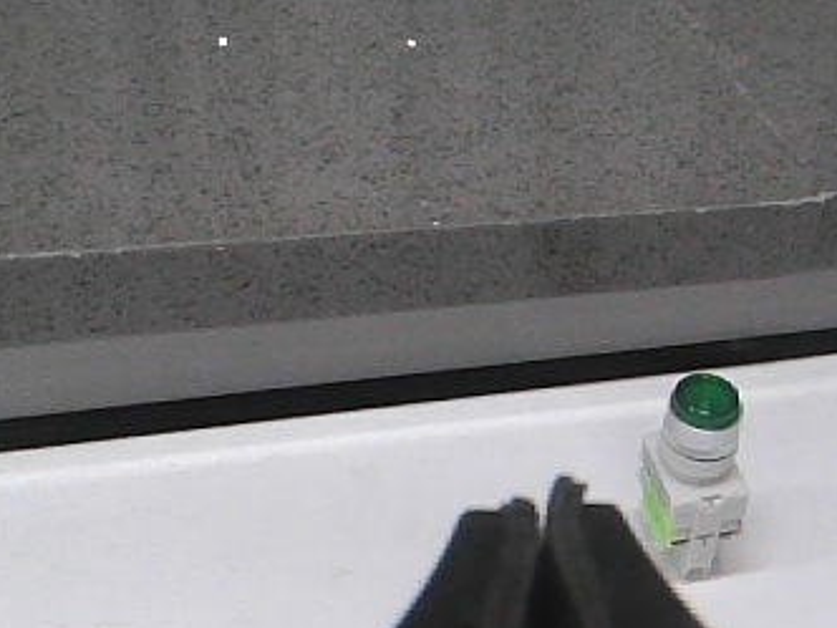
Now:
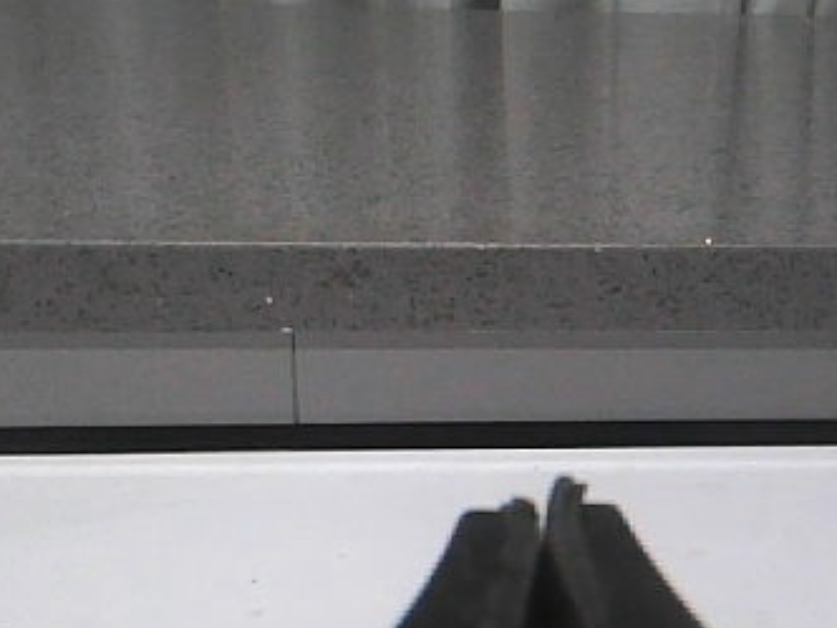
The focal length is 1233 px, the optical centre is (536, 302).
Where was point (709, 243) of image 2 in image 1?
[348, 227]
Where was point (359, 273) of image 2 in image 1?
out of view
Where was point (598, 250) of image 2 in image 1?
[219, 249]
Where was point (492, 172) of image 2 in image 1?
[101, 100]
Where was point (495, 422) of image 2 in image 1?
[125, 408]
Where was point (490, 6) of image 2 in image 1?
out of view
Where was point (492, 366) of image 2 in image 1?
[113, 360]
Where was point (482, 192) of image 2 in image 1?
[86, 143]
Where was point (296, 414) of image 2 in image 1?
out of view
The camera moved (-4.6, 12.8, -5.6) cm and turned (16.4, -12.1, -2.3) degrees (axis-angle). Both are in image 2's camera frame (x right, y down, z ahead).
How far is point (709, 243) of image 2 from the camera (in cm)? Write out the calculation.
In image 1: (348, 227)
Lens distortion: small
Corrected for the turn = (348, 227) rotated by (-16.4, 12.1, 2.3) degrees = (606, 583)
Parallax in y = 583 − 243 = 340 px
Pixels from centre = 583 − 302 = 281 px
Depth = (focal length × move down − pixels from centre × move ahead) / parallax = (1233 × 12.8 − 281 × (-5.6)) / 340 = (15782.4 − (-1573.6)) / 340 = 17356 / 340 = 51.0 cm
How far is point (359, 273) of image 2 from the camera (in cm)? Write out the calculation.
In image 1: out of view, so can't triangulate
Estimated depth ≈ 50.1 cm
